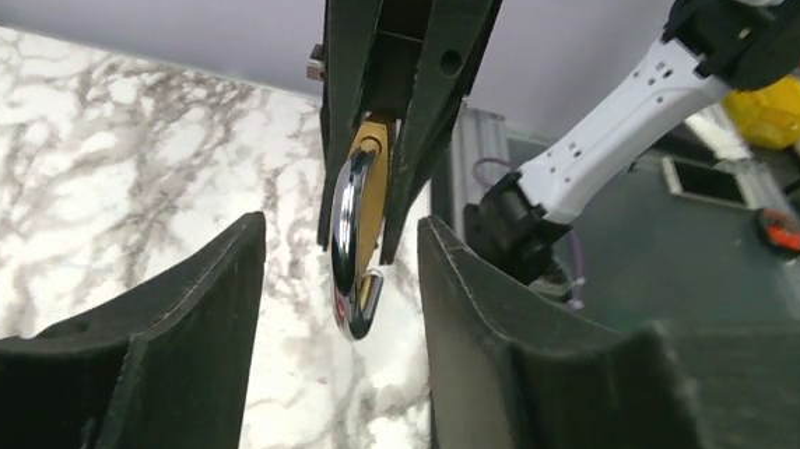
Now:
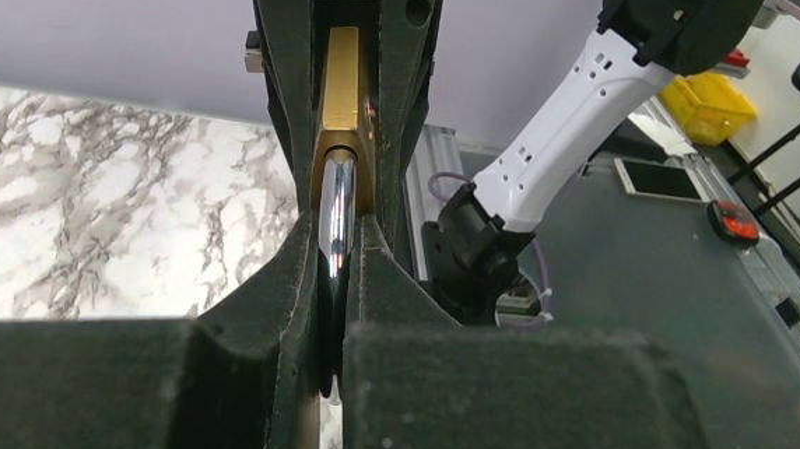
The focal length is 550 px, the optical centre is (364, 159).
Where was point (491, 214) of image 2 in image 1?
[534, 203]
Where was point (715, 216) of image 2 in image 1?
[761, 223]
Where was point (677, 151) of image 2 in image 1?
[730, 155]
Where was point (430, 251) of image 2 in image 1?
[469, 232]
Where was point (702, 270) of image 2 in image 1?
[740, 276]
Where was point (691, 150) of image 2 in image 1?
[746, 155]
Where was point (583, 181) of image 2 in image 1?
[628, 177]
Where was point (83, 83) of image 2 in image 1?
[157, 47]
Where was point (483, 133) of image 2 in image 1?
[532, 122]
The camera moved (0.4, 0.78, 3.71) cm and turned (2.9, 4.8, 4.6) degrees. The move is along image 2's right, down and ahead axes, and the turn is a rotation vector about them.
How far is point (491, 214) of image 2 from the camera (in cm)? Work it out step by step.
Match in image 1: (534, 203)
Lens distortion: small
With the camera's turn undone = (534, 203) rotated by (-2.9, -4.8, -4.6) degrees = (489, 218)
Parallax in y = 218 - 214 = 4 px, too small to triangulate
Estimated depth ≈ 52.9 cm
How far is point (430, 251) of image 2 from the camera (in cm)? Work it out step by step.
Match in image 1: (469, 232)
Lens distortion: small
With the camera's turn undone = (469, 232) rotated by (-2.9, -4.8, -4.6) degrees = (429, 253)
Parallax in y = 253 - 251 = 2 px, too small to triangulate
Estimated depth ≈ 65.1 cm
